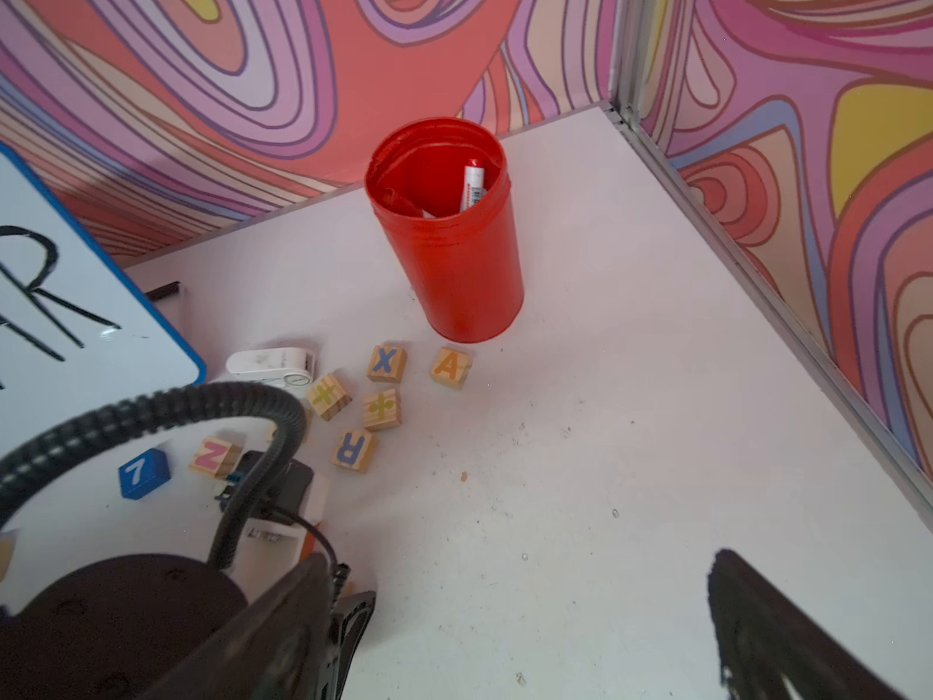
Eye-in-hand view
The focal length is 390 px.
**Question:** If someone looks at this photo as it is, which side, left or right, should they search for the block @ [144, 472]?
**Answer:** Left

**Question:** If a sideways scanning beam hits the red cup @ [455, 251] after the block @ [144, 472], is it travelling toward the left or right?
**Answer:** Right

